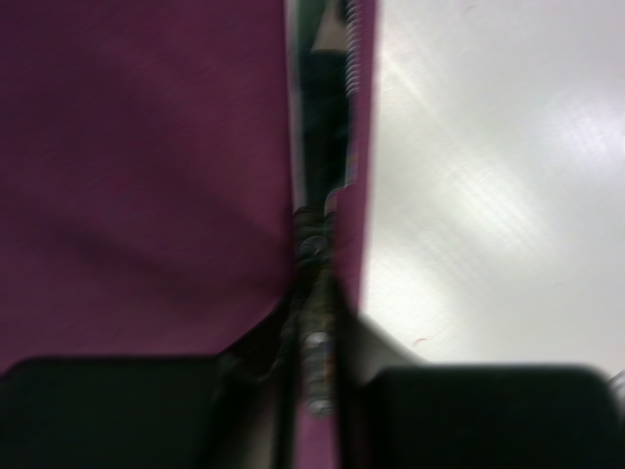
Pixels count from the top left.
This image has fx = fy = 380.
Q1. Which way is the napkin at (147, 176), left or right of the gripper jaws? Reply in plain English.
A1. It's left for the napkin at (147, 176).

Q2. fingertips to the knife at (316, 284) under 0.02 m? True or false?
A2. true

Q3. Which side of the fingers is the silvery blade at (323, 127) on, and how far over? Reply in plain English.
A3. Looks like 0.003 m right.

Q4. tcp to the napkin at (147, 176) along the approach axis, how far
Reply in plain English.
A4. About 0.006 m.

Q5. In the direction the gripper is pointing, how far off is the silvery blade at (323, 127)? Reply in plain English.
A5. The silvery blade at (323, 127): 0.019 m.

